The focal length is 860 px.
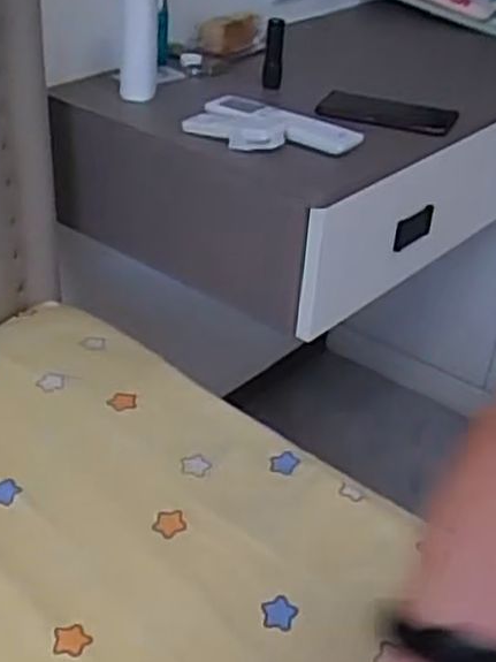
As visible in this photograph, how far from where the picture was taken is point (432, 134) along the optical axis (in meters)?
1.071

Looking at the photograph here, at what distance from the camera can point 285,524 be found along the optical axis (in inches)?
30.79

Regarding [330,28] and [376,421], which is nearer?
[330,28]

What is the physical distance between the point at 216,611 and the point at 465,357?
1.357m

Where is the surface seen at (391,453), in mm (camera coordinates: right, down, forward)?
(309, 264, 1860)

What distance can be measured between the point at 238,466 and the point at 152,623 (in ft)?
0.669

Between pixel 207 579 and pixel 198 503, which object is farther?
pixel 198 503

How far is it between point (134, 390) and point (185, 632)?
32.1cm

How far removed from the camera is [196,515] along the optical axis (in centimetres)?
78.4

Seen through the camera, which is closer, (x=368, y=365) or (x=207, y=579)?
(x=207, y=579)

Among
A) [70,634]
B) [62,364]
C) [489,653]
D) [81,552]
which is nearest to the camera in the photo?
[489,653]

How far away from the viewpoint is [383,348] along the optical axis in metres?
1.928

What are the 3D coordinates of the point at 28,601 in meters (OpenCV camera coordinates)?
(-0.179, 0.221, 0.682)

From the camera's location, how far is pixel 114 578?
718mm

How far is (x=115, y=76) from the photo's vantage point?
123.0 centimetres

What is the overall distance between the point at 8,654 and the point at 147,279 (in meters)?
0.587

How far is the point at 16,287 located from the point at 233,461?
425 millimetres

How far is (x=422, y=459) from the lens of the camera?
6.116 feet

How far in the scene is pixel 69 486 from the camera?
31.73 inches

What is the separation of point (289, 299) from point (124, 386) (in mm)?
235

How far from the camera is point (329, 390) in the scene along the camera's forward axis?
6.312ft

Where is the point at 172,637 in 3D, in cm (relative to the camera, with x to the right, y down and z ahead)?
(-6.0, 24.4, 67.2)

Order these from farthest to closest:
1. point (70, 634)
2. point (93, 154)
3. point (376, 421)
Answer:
point (376, 421) → point (93, 154) → point (70, 634)
